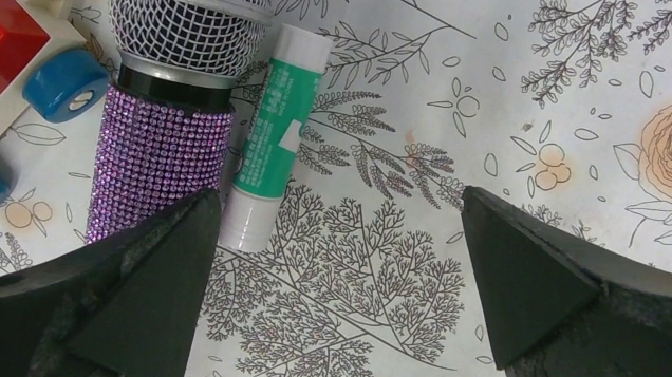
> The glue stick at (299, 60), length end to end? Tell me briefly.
I'd say 0.08 m.
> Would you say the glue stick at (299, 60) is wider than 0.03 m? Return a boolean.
False
